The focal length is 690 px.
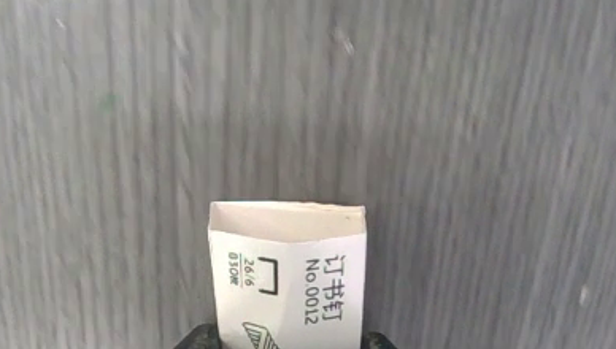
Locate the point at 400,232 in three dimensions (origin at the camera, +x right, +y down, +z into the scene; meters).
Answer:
(0.019, 0.012, 0.141)

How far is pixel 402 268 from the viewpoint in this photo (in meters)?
0.144

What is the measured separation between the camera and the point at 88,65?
0.127 m

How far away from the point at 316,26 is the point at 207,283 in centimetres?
5.6

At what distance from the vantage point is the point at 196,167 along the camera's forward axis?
135 millimetres

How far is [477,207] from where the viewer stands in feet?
0.461

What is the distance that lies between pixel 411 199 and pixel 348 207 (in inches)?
0.62

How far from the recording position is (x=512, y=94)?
13.4 cm

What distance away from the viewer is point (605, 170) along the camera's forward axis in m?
0.140

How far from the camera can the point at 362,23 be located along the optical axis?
0.128 metres

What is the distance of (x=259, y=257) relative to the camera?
0.120 metres

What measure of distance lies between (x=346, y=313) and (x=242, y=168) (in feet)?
0.114

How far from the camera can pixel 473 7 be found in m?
0.128

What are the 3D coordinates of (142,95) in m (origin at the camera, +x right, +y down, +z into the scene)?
(-0.031, -0.014, 0.130)

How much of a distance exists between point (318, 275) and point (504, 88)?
51mm

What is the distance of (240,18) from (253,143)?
0.023 m

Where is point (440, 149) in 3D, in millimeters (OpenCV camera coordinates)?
(26, -5, 136)

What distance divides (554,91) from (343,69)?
0.041 metres

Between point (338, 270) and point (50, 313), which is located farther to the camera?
point (50, 313)
